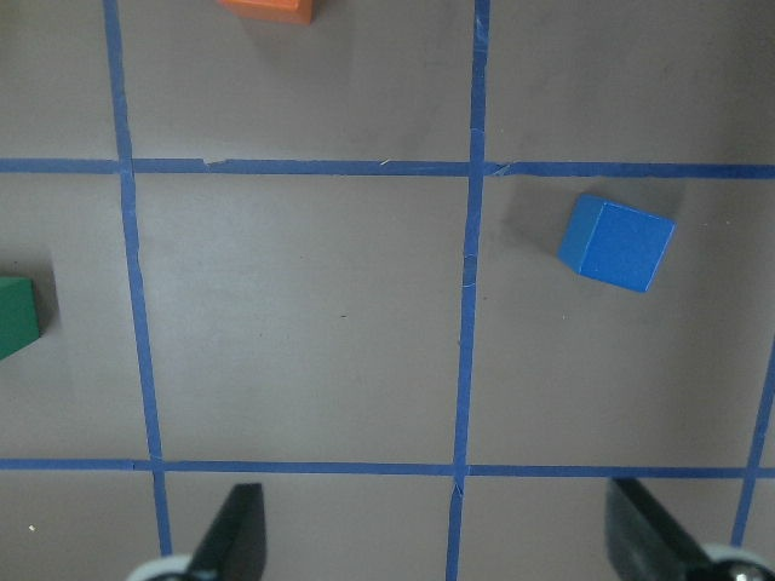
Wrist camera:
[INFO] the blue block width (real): 63 mm
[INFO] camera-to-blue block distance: 353 mm
